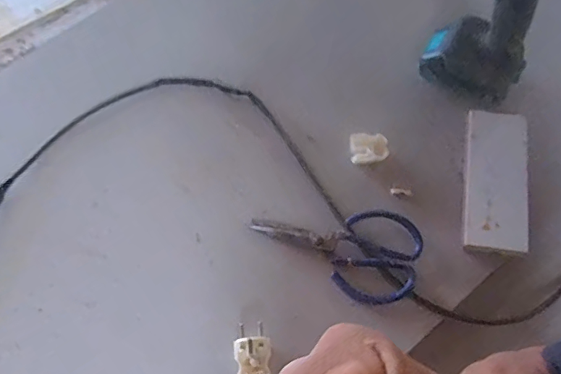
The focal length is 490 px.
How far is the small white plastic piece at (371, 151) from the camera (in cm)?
58.5
